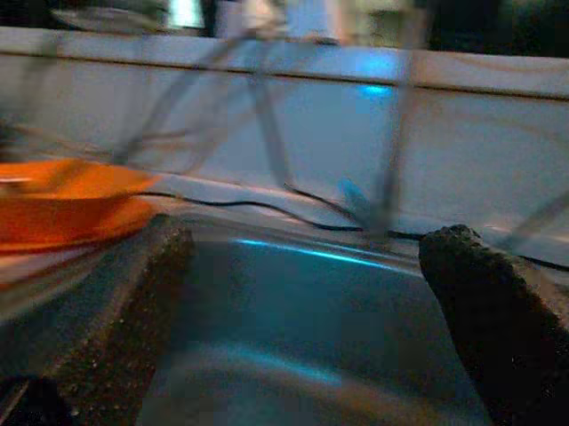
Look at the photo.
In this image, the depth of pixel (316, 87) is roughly 43.3 centimetres.
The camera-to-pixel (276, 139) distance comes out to 46.6 centimetres.
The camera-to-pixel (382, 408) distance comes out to 39.0 centimetres.
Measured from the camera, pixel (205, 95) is 47.9 centimetres away.
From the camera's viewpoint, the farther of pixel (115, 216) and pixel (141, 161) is pixel (141, 161).
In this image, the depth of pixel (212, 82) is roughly 47.1 centimetres.
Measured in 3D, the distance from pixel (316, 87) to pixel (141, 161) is 28.6 centimetres.
